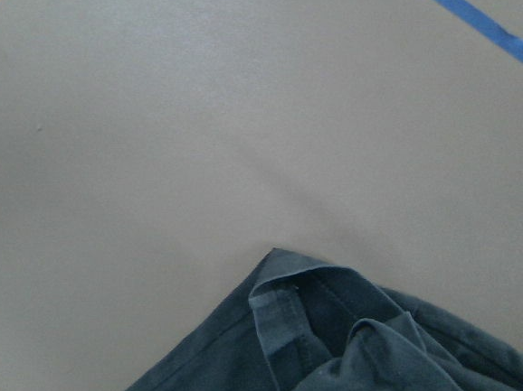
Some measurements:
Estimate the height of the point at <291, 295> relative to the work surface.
About 0.7 inches.

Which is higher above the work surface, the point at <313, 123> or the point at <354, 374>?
The point at <354, 374>.

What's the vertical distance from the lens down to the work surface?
About 9.9 inches.

